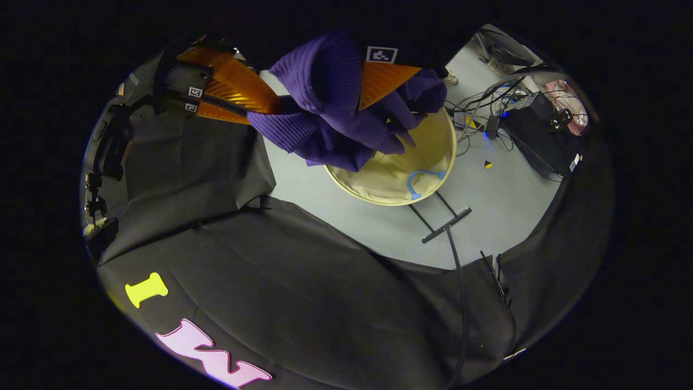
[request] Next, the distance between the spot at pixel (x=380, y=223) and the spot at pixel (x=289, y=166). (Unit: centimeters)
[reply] roughly 65.8 cm
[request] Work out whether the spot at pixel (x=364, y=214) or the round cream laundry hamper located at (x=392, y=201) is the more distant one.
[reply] the spot at pixel (x=364, y=214)
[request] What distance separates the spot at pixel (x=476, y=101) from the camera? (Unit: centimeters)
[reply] roughly 53.5 cm
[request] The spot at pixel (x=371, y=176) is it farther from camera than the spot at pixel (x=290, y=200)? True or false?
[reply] false
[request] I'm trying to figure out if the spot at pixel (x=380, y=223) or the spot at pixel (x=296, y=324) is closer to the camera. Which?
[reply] the spot at pixel (x=296, y=324)
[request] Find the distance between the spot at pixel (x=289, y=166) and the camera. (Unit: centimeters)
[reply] roughly 104.8 cm
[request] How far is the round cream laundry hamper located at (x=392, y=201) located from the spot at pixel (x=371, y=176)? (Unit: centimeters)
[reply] roughly 12.4 cm
